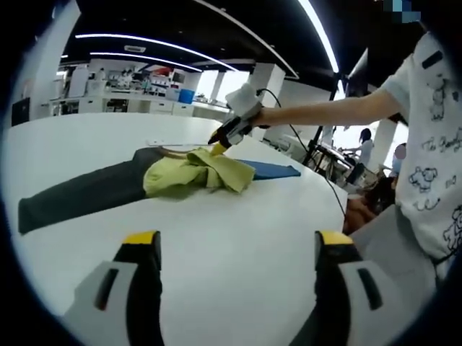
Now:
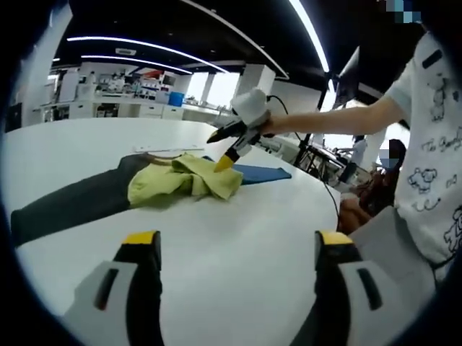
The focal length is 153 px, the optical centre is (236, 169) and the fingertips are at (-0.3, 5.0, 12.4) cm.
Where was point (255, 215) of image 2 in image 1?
[266, 209]
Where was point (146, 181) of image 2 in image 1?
[162, 172]
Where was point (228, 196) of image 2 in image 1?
[241, 189]
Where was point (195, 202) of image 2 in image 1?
[209, 194]
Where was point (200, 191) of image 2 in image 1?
[214, 184]
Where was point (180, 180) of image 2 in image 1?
[195, 172]
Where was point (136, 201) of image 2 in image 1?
[152, 191]
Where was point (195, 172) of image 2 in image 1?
[209, 165]
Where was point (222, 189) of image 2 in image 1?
[235, 183]
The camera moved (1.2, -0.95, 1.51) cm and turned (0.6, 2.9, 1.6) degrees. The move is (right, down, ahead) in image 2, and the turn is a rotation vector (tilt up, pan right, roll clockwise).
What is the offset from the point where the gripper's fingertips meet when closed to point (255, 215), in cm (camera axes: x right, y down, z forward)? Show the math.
Same point in image 1: (266, 209)
Lens distortion: small
Without the rotation = (266, 209) rotated by (-0.6, -2.9, -1.6) degrees = (259, 210)
Parallax in y = 210 - 215 = -5 px, too small to triangulate
Depth ≈ 32.6 cm
Right of the camera ≈ 4.2 cm
Down from the camera ≈ 10.3 cm
From the fingertips = (right, down, depth) - fingertips = (4.2, 10.3, 32.6) - (-0.3, 5.0, 12.4) = (4.5, 5.3, 20.2) cm
If I closed now, would that point be between the fingertips? no
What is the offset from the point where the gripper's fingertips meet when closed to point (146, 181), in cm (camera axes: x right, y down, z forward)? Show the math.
Same point in image 1: (162, 172)
Lens distortion: too large to triangulate
Depth ≈ 29.2 cm
Right of the camera ≈ -19.7 cm
Down from the camera ≈ 2.6 cm
From the fingertips = (right, down, depth) - fingertips = (-19.7, 2.6, 29.2) - (-0.3, 5.0, 12.4) = (-19.4, -2.4, 16.8) cm
If I closed now, would that point be between the fingertips? no
